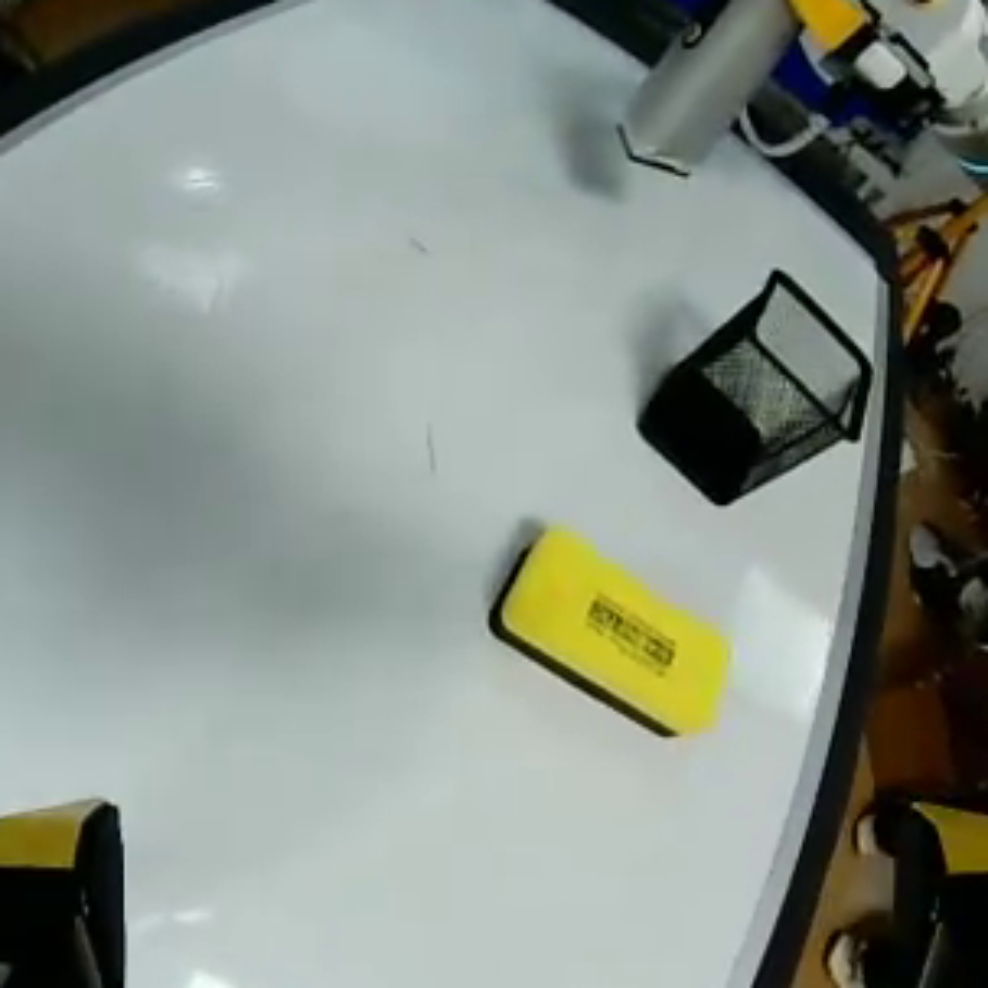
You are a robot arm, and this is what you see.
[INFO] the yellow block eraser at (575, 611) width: 5.1 cm
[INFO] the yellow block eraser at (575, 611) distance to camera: 28.4 cm
